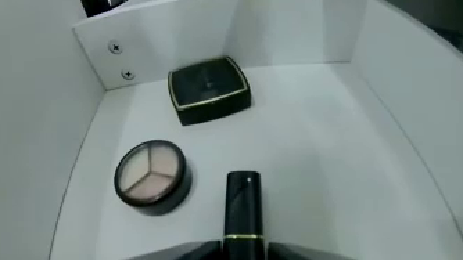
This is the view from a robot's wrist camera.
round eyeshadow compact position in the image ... x=154, y=174
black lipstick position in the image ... x=243, y=213
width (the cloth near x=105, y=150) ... not found
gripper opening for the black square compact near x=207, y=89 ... 0.063 metres
